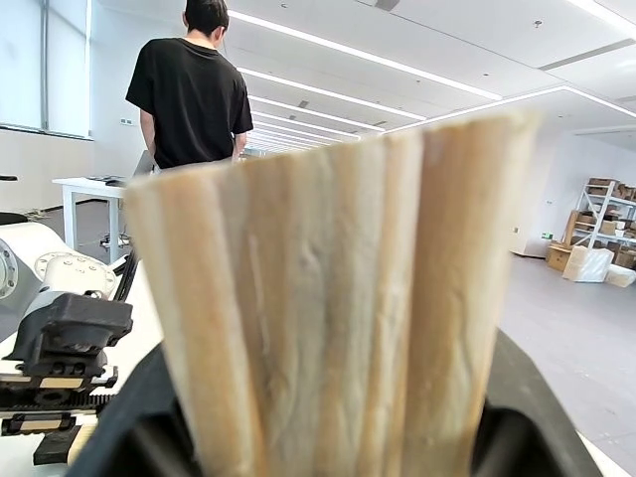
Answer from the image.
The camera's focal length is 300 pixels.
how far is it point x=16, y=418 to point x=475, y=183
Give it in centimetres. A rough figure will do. 28 centimetres
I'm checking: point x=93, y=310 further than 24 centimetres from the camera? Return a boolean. false
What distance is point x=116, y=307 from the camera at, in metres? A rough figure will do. 0.20 metres
